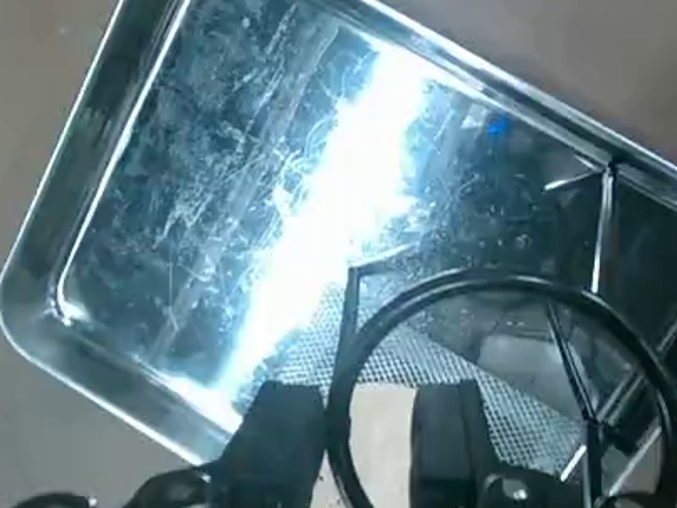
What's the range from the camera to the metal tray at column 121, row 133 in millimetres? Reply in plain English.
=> The metal tray at column 121, row 133 has a depth from the camera of 289 mm.
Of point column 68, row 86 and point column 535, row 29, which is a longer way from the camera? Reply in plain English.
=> In this photo, of point column 68, row 86 and point column 535, row 29, the more distant one is point column 68, row 86.
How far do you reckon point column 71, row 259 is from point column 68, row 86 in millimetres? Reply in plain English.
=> Point column 68, row 86 lies at a distance from point column 71, row 259 of about 77 mm.
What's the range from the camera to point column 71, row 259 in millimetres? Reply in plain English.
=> The photo places point column 71, row 259 at a depth of 308 mm.
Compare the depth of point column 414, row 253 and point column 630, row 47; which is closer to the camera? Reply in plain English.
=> Of point column 414, row 253 and point column 630, row 47, the lower depth value goes to point column 630, row 47.
